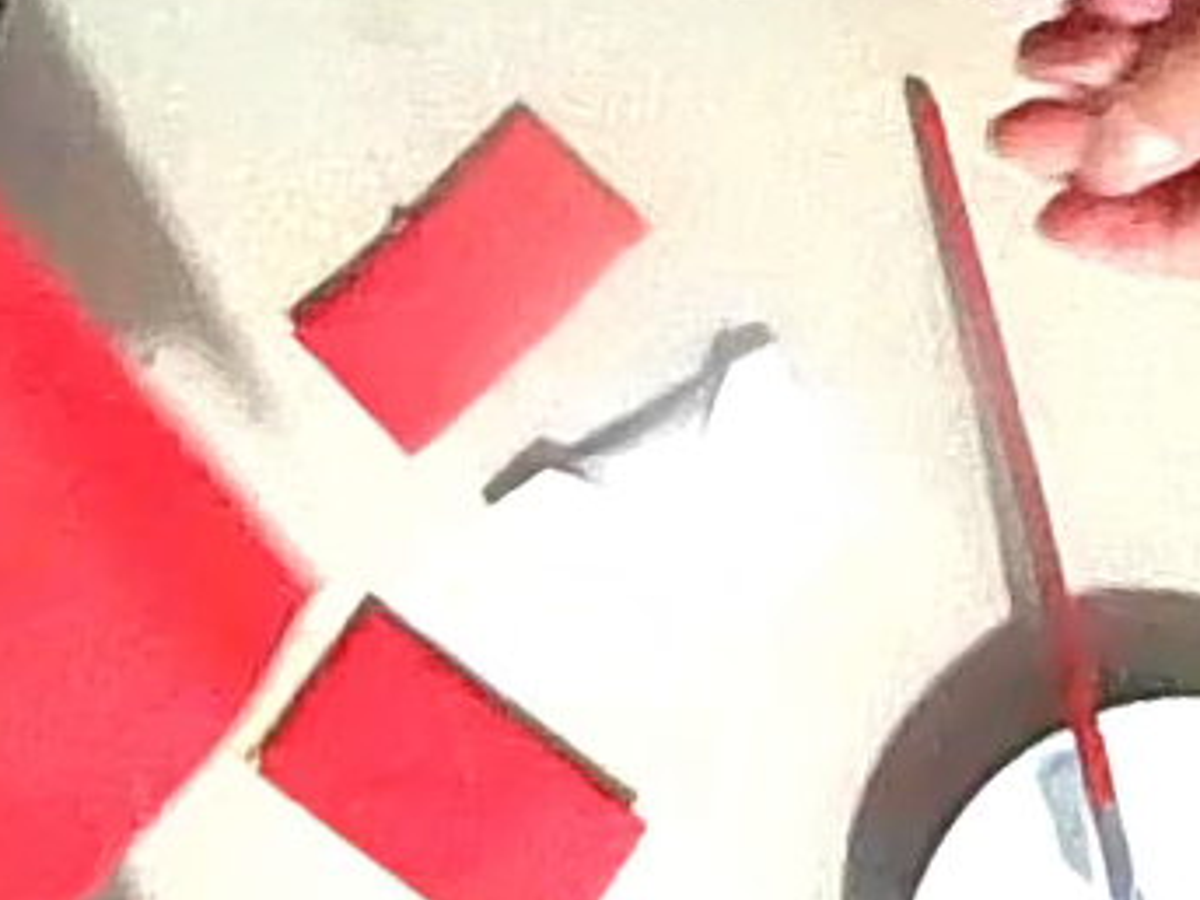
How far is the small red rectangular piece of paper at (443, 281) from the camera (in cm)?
45.7
